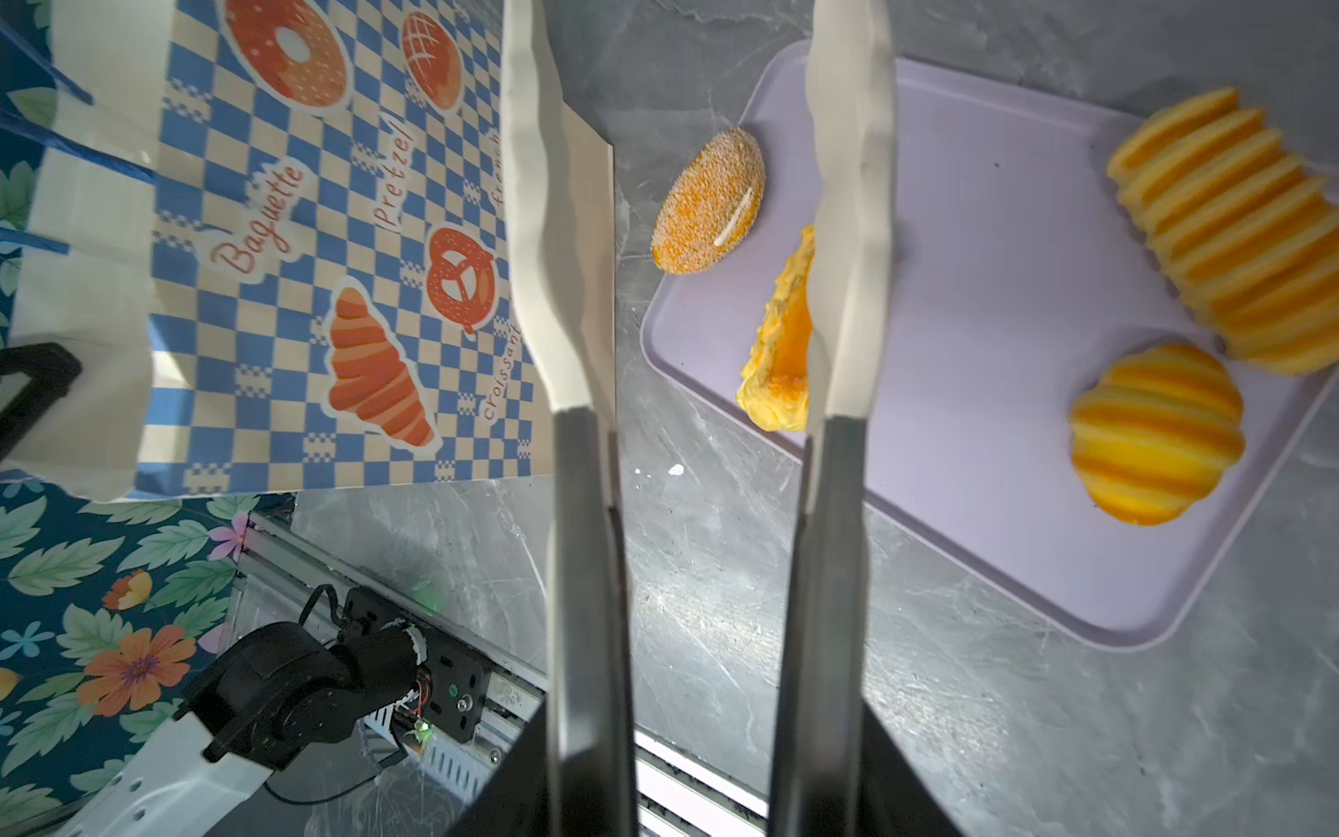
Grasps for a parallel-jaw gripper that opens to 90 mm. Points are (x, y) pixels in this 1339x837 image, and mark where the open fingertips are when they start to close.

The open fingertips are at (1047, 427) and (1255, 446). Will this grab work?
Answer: Yes

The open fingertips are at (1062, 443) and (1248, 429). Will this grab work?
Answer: Yes

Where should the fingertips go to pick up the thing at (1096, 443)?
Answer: [[1052, 435], [1256, 434]]

